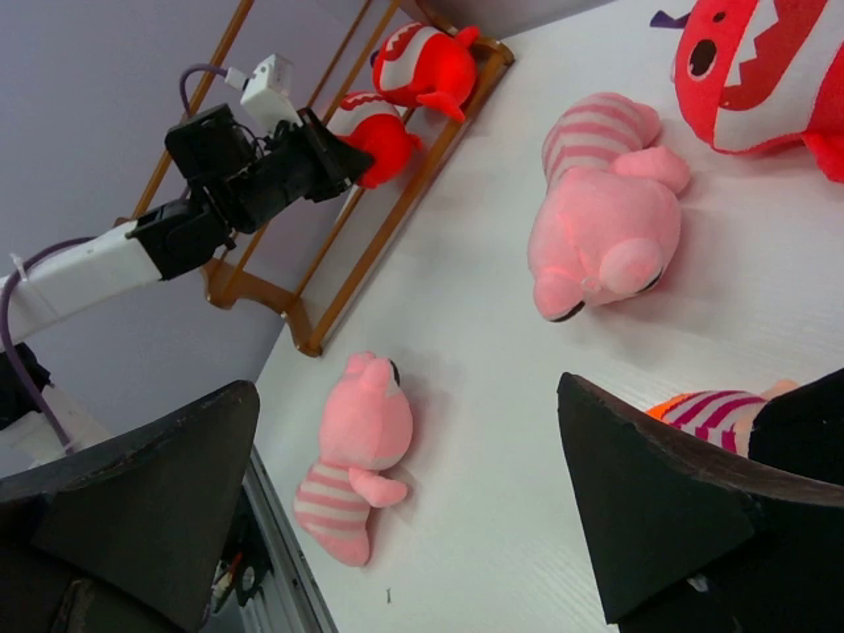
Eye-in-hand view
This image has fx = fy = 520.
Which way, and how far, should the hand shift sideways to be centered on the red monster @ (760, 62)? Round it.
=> Right 19 cm.
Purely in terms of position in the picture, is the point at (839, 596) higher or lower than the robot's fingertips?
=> Lower.
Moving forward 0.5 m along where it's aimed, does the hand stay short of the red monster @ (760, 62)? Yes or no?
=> No.
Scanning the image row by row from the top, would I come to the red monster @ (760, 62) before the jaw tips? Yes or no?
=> Yes.
